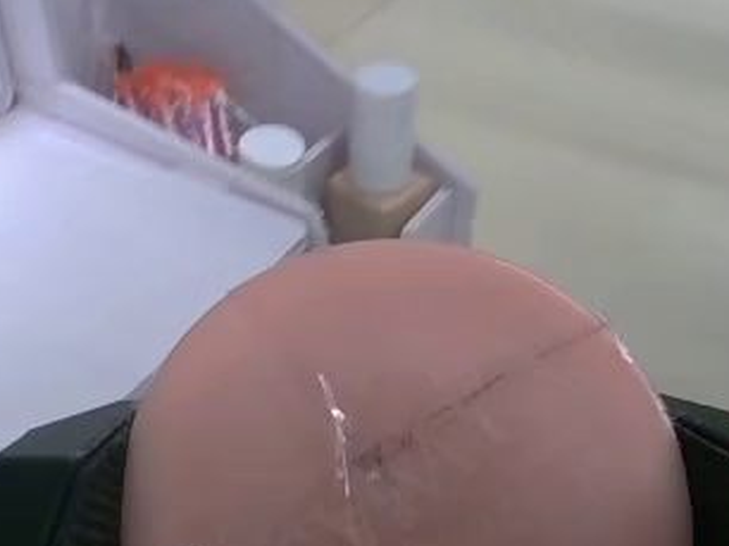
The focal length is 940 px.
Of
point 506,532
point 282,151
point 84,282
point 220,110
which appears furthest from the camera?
point 220,110

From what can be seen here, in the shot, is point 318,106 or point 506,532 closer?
point 506,532

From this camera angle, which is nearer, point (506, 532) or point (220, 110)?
point (506, 532)

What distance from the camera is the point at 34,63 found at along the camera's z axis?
302 millimetres

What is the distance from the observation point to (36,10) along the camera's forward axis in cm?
29.0

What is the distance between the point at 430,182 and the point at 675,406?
286mm

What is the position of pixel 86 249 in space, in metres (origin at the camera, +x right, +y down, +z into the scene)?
(-0.078, -0.007, 0.259)

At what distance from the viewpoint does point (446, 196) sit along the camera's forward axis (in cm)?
37.1

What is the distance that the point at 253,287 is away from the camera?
10.0 cm

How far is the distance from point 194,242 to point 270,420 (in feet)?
0.59

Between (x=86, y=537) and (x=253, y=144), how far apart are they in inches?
9.55

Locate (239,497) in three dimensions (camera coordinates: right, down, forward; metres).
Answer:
(-0.012, 0.021, 0.086)

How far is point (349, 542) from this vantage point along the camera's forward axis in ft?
0.27

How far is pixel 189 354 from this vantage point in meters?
0.10

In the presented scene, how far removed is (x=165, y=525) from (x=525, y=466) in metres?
0.03

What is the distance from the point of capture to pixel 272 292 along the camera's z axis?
0.323 ft

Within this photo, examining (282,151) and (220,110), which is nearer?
(282,151)

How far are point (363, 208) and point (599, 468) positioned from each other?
10.64 inches

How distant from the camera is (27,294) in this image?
0.801ft

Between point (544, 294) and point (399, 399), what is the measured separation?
2.0 centimetres

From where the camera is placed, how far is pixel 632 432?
0.294 feet

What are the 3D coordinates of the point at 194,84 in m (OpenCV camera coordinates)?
(-0.070, -0.077, 0.386)

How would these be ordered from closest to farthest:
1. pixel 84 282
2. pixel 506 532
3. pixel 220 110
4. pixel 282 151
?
pixel 506 532
pixel 84 282
pixel 282 151
pixel 220 110
